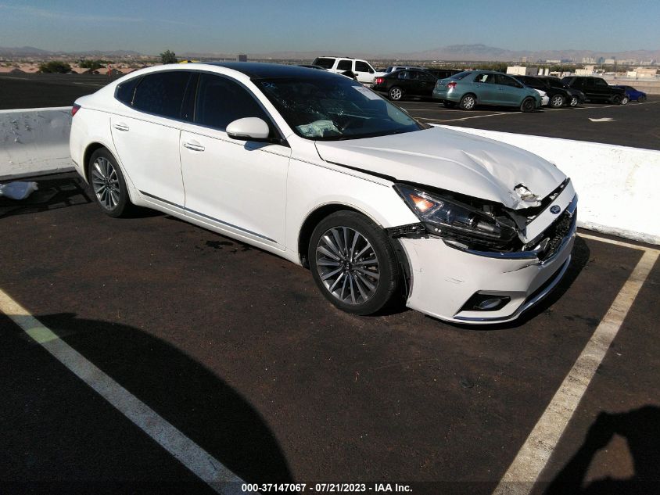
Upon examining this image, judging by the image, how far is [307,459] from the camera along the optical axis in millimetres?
2375

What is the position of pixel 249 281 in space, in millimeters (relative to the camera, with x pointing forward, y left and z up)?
(4176, 670, -281)

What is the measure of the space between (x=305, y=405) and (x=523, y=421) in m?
1.17

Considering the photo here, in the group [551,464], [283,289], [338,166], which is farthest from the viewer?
[283,289]

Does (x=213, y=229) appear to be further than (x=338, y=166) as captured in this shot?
Yes

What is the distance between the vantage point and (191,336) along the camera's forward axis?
334 centimetres

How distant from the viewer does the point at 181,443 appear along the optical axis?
243 centimetres

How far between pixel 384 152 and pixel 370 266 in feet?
2.61

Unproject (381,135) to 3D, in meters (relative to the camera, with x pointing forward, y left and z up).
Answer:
(4.01, -0.41, 0.90)

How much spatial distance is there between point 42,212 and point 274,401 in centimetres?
447

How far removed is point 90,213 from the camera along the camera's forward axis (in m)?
5.74

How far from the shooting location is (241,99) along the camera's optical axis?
13.4 ft

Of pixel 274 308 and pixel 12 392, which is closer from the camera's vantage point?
pixel 12 392

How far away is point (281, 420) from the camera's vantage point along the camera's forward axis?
262cm

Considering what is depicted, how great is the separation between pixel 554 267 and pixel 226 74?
3.02m

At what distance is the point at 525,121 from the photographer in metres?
17.9

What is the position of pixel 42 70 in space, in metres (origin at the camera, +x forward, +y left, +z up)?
(49.39, 28.38, 17.45)

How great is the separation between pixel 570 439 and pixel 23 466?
2.62m

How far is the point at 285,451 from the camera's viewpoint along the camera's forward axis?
2.42m

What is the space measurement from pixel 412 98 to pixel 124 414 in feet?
84.9

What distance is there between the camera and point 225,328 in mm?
3452

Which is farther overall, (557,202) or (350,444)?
(557,202)

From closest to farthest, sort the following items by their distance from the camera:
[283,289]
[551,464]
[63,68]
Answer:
1. [551,464]
2. [283,289]
3. [63,68]
